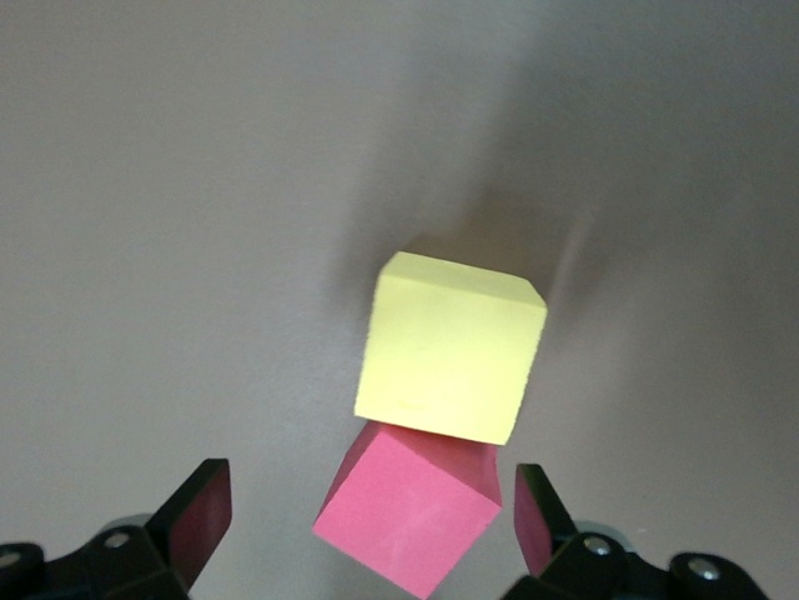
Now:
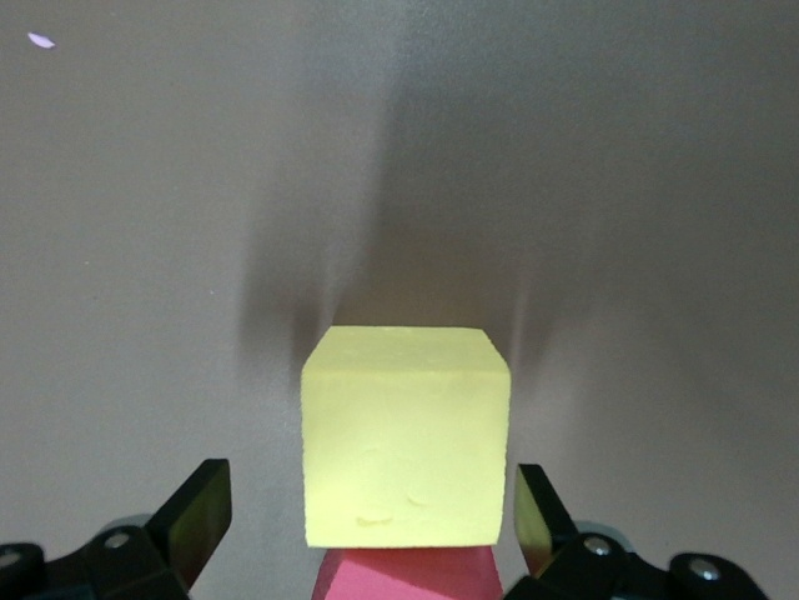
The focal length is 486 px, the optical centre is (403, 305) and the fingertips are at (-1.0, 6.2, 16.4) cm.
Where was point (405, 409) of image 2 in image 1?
[455, 320]
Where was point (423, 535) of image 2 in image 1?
[447, 426]
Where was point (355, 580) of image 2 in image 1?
[386, 449]
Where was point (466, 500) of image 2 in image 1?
[487, 405]
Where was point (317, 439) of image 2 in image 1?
[381, 330]
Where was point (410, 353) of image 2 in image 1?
[465, 280]
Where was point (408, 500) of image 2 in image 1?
[442, 395]
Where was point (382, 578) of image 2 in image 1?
[408, 452]
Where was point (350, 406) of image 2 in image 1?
[411, 309]
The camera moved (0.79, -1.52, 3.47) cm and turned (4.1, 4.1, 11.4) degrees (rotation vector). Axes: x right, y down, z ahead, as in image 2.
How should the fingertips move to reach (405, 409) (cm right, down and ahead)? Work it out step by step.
Same point in image 1: (455, 320)
Lens distortion: small
Without the rotation = (455, 320) rotated by (-4.1, -4.1, -11.4) degrees = (426, 347)
Parallax in y = 347 - 409 = -62 px
Pixels from centre = 347 - 305 = 42 px
Depth = (focal length * move down - pixels from centre * move ahead) / parallax = (486 * (-1.52) - 42 * 3.47) / (-62) = (-738.72 - 145.74) / (-62) = -884.46 / (-62) = 14.3 cm
Right of the camera = (x - centre x) * depth / focal length = (405 - 403) * 14.3 / 486 = 0.1 cm
Down from the camera = (y - centre y) * depth / focal length = (409 - 305) * 14.3 / 486 = 3.1 cm
Offset = (right, down, depth) - fingertips = (0.1, 3.1, 14.3) - (-1.0, 6.2, 16.4) = (1.1, -3.1, -2.1) cm
Between the fingers? no
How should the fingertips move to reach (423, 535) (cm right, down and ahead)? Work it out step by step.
Same point in image 1: (447, 426)
Lens distortion: small
Without the rotation = (447, 426) rotated by (-4.1, -4.1, -11.4) degrees = (440, 455)
Parallax in y = 455 - 535 = -80 px
Pixels from centre = 455 - 305 = 150 px
Depth = (focal length * move down - pixels from centre * move ahead) / parallax = (486 * (-1.52) - 150 * 3.47) / (-80) = (-738.72 - 520.5) / (-80) = -1259.22 / (-80) = 15.7 cm
Right of the camera = (x - centre x) * depth / focal length = (423 - 403) * 15.7 / 486 = 0.6 cm
Down from the camera = (y - centre y) * depth / focal length = (535 - 305) * 15.7 / 486 = 7.4 cm
Offset = (right, down, depth) - fingertips = (0.6, 7.4, 15.7) - (-1.0, 6.2, 16.4) = (1.6, 1.2, -0.7) cm
Between the fingers? maybe
